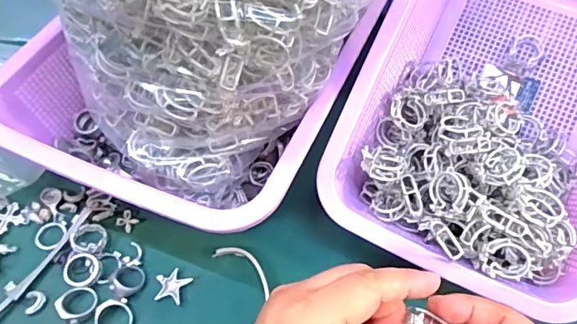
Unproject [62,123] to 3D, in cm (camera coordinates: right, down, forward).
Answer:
(-17.3, -3.1, 38.7)

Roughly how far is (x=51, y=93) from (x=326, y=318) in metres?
0.279

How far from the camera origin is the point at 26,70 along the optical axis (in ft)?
1.167

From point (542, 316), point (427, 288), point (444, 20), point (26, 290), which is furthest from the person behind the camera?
point (444, 20)

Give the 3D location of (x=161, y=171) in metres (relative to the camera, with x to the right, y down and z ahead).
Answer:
(-0.082, 0.006, 0.324)

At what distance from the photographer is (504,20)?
1.236 feet

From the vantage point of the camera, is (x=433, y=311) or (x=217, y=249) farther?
(x=217, y=249)

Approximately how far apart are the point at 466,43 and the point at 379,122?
0.108 m

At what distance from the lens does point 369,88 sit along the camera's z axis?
32.8 cm

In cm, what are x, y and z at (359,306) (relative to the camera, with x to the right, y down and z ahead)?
(3.4, 6.7, 22.1)

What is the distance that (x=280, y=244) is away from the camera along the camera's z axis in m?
0.358

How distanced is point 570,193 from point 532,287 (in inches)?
3.32

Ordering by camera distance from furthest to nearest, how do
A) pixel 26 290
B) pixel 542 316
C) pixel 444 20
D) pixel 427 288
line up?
1. pixel 444 20
2. pixel 26 290
3. pixel 542 316
4. pixel 427 288

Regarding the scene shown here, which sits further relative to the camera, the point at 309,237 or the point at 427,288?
the point at 309,237

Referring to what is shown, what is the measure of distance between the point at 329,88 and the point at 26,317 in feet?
0.830

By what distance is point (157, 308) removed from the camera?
0.335 meters

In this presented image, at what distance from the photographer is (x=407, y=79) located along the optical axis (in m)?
0.368

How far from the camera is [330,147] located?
326mm

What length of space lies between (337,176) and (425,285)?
0.110 meters

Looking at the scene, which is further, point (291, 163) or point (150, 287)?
point (150, 287)

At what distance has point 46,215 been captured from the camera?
374 millimetres

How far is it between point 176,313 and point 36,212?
0.442 feet

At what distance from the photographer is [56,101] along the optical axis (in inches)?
14.95
